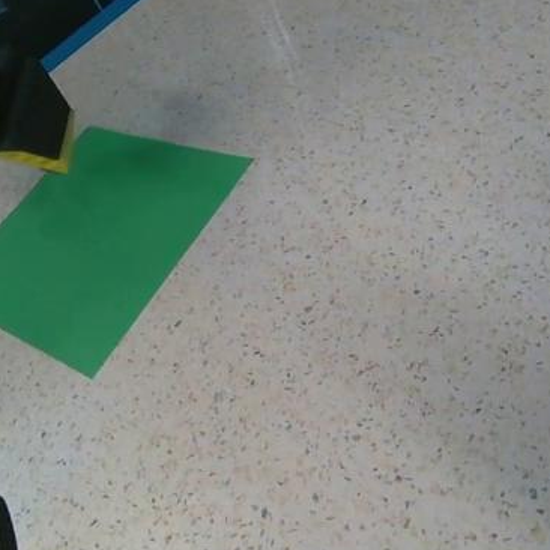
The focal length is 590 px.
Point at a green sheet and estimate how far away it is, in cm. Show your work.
Position in the image: (68, 271)
Edges: (16, 336), (160, 141)
Span in the image = √((160 − 16)² + (336 − 141)²) = 242 px
True span ≈ 19.3 cm
Depth = focal length × true span ÷ span in the image = 590 × 19.3 ÷ 242 = 47.1 cm
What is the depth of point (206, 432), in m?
0.322
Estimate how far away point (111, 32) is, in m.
0.633
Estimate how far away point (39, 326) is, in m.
0.410
